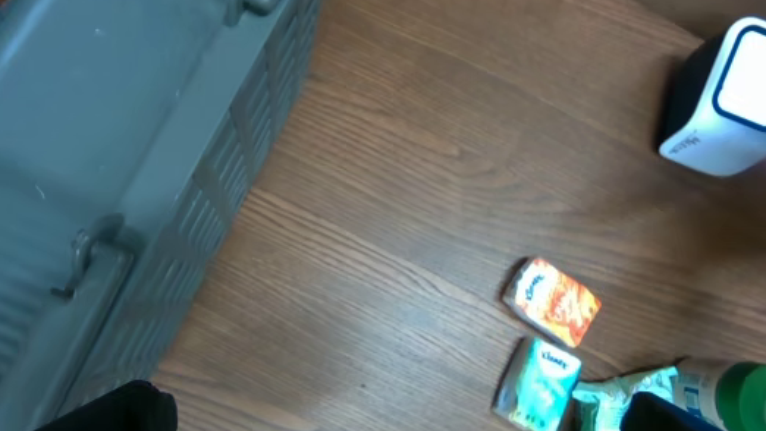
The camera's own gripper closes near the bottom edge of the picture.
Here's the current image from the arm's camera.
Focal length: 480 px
the grey basket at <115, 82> above/below tool axis (wrist cam)	up: 2 cm
end effector approach offset of the snack bag at <551, 301>	29 cm
end effector approach distance the grey basket	34 cm
the grey basket lateral side relative to the gripper	left
the snack bag at <551, 301> lateral offset from the jaws	right: 14 cm
